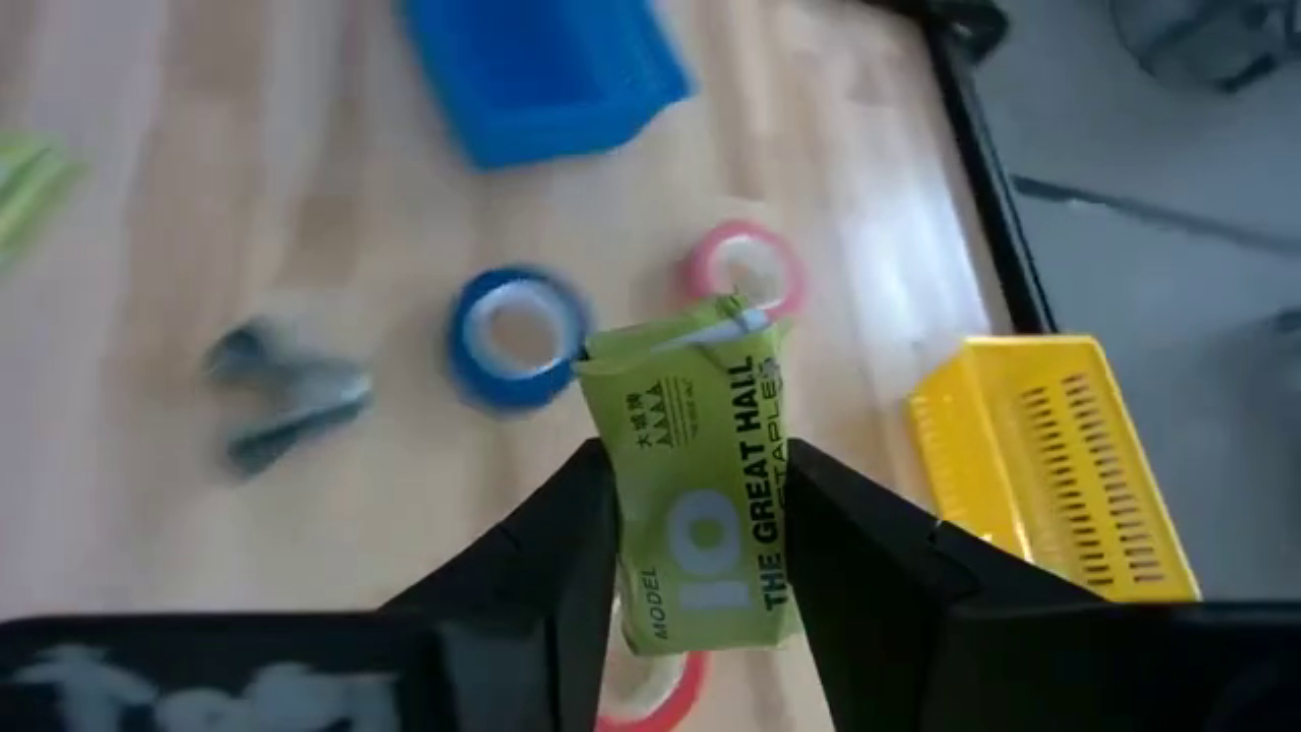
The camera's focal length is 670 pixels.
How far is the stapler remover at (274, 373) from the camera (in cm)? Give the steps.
Physical span ≈ 4.7 cm
Endpoints: (246, 324), (310, 437)
Span in pixels = √((310 - 246)² + (437 - 324)²) = 130 px
Depth = focal length · physical span / span in pixels = 670 · 4.7 / 130 = 24.2 cm
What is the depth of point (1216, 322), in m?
2.081
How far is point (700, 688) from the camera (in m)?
0.280
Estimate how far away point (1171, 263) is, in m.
2.108
